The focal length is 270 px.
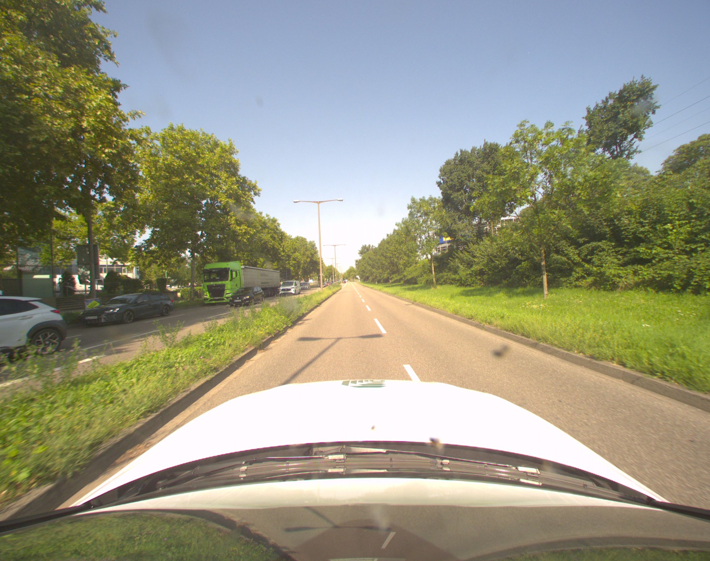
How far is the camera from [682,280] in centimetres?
850

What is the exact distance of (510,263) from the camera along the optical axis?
58.9 ft

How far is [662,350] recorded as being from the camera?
4.05 m

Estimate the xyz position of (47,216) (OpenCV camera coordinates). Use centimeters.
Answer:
(-1500, -294, 1275)

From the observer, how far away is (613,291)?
10857 millimetres

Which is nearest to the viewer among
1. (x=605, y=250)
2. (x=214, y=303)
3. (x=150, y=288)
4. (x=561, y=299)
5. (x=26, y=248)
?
(x=561, y=299)

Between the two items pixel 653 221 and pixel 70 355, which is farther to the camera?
pixel 653 221

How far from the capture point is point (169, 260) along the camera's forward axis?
2437 centimetres

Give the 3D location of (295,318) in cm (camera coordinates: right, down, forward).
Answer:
(-227, 136, 933)

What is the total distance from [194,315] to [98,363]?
13.1 m

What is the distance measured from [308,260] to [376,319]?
66.3 metres

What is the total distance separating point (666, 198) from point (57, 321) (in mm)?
21624

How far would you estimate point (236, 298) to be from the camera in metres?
19.5

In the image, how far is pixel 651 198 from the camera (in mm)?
11642

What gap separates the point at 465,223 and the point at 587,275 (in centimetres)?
1609

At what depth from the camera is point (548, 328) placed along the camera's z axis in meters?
5.82

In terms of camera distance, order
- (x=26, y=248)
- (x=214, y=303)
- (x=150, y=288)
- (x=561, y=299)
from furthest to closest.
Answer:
(x=150, y=288) → (x=214, y=303) → (x=26, y=248) → (x=561, y=299)

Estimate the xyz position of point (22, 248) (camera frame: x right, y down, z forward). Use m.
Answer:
(-17.08, -1.51, 13.43)

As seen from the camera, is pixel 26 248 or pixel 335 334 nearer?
pixel 335 334

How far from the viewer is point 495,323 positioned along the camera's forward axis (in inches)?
301

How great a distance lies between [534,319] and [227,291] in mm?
22365

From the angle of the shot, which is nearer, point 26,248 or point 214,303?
point 26,248

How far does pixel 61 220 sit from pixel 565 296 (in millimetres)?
26275
